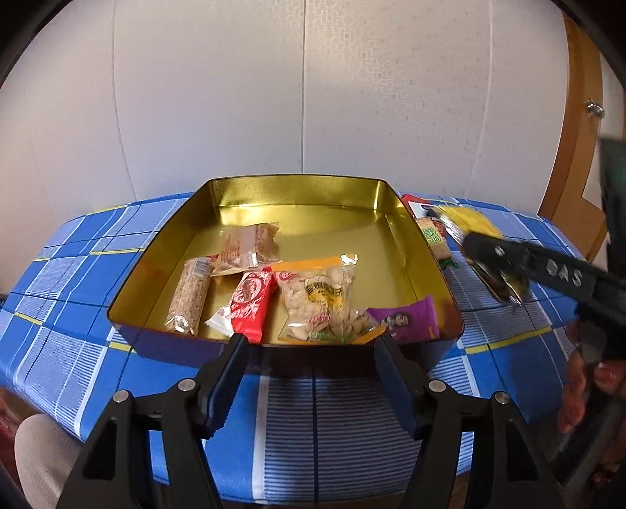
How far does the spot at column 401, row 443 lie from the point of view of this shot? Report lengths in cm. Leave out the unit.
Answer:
12.8
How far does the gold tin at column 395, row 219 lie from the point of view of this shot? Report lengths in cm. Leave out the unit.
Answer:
30.1
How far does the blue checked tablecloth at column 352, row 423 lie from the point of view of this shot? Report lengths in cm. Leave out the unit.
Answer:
14.3
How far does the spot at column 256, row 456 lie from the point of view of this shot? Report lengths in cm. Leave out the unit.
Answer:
12.2
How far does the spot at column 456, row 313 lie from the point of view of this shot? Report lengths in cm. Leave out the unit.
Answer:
15.6
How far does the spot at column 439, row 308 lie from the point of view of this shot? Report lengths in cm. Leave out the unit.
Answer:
18.2
